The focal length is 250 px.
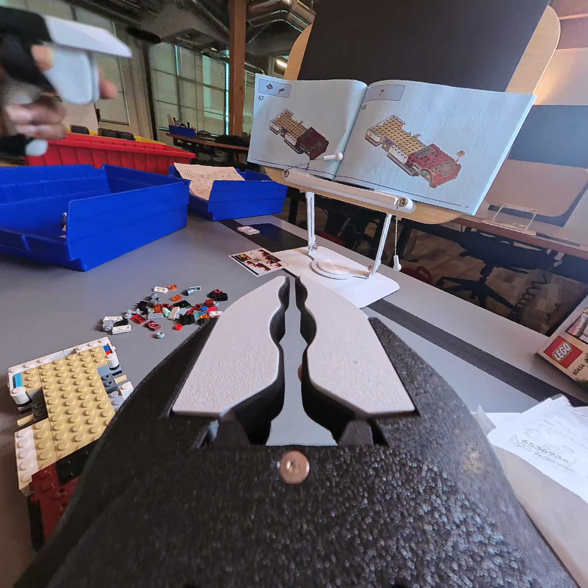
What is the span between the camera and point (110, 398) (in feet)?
0.614

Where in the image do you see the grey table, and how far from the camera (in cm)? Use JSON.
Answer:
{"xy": [79, 295], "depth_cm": 30.9}

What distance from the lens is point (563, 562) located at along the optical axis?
0.153 m

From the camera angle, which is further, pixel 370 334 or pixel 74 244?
pixel 74 244

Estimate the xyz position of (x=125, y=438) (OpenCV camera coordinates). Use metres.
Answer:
(-0.040, 0.034, 0.058)

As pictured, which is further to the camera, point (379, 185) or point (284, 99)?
point (284, 99)

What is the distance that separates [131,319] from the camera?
285 millimetres

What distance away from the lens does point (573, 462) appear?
0.167 meters

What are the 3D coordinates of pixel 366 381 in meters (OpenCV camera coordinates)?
(0.021, 0.025, 0.071)

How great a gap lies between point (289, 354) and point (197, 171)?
68.4cm

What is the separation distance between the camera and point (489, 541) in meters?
0.040

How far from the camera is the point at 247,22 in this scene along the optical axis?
12.678 feet

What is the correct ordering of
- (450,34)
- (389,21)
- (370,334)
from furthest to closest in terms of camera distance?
(389,21)
(450,34)
(370,334)

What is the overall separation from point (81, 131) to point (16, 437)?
3.483ft

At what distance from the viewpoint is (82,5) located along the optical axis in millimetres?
4717

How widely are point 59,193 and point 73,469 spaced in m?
0.549

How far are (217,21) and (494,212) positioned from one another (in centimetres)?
548.2

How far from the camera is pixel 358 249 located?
2.806 metres
